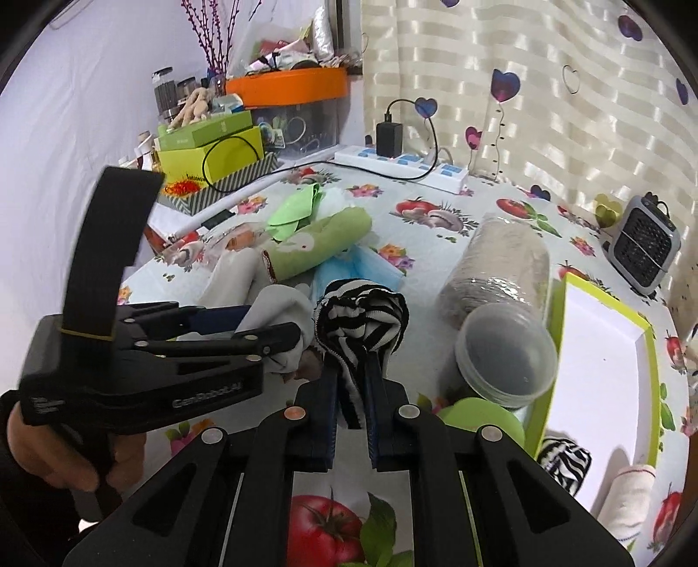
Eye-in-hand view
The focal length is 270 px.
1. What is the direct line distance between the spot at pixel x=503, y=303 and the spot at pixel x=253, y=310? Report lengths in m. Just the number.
0.171
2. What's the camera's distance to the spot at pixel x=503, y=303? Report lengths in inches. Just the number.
6.2
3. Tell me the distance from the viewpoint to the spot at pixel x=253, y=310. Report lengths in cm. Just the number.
17.8
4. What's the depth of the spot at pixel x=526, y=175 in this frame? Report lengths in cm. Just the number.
40.8
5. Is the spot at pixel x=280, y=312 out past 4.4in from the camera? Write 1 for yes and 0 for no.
1
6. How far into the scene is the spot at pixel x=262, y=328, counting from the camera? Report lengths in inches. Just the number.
6.4
